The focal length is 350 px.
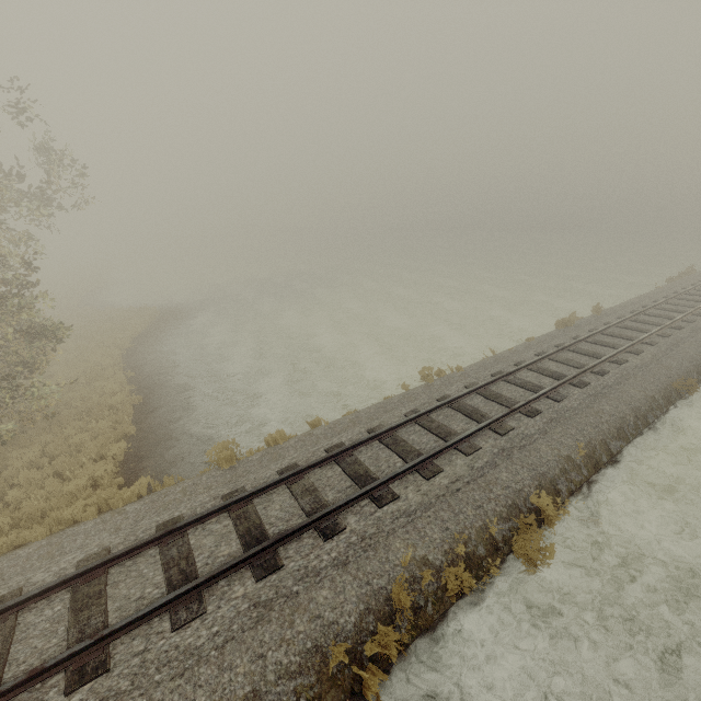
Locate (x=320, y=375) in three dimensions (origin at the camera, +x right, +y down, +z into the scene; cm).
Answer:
(-141, 115, 1636)

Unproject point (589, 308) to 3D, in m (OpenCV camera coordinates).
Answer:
(16.13, -2.84, 23.62)

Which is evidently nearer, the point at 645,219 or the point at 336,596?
the point at 336,596

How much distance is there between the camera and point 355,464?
896cm

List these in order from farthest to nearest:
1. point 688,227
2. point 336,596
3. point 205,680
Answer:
point 688,227 → point 336,596 → point 205,680

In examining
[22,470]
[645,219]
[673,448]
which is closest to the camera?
[22,470]

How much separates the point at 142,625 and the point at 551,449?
9.64 metres

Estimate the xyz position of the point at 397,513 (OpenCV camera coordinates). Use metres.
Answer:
(1.01, 3.52, 7.59)

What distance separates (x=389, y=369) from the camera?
1669cm

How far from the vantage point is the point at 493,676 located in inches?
223

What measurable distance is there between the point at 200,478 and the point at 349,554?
15.2ft

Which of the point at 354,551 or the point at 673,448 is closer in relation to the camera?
the point at 354,551

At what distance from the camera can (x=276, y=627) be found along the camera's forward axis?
5781 millimetres

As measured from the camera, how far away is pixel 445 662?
5.85 meters

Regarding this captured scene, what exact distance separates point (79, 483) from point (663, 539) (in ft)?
47.1

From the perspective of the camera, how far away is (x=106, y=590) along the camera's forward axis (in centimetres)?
638

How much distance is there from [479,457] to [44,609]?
9.32m

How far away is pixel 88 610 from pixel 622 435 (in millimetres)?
13247

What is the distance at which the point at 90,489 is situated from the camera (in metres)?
9.41

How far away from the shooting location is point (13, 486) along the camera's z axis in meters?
9.52

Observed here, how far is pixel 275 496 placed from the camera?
822 cm

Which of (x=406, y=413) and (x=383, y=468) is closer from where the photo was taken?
(x=383, y=468)
